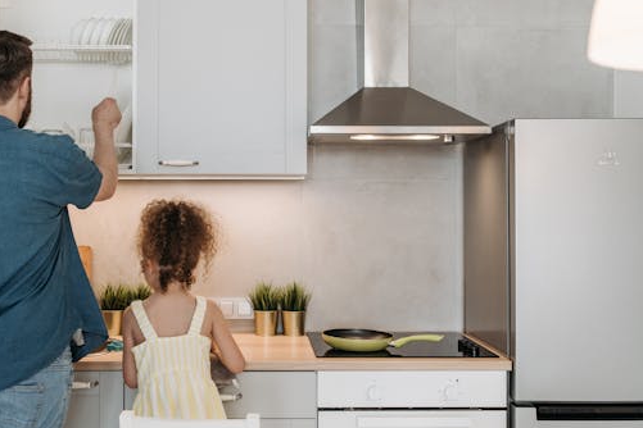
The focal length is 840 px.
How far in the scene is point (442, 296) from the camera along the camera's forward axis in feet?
10.9

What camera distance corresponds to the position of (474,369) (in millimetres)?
2718

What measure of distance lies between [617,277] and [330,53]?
1.35m

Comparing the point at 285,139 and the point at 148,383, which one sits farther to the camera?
the point at 285,139

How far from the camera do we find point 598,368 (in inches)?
105

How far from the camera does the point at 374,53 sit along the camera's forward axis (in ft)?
10.1

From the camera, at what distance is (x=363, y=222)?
3.30m

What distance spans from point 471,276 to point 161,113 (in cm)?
130

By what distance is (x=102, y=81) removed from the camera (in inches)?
122

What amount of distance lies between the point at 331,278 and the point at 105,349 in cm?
94

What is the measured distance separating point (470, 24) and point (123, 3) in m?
1.36

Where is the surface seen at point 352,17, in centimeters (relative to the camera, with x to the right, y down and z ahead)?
(12, -77, 326)

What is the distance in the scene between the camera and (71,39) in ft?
9.91

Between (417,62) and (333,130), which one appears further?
(417,62)

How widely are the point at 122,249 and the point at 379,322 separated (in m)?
1.04

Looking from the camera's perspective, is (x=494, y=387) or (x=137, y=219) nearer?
(x=494, y=387)

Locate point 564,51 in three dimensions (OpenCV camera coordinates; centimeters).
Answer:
(96, -64, 332)

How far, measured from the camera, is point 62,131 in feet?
9.51

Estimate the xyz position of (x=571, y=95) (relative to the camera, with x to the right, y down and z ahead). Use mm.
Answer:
(988, -470, 3335)

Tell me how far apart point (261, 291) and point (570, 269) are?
3.77 ft

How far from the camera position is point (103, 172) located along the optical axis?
2.27 meters
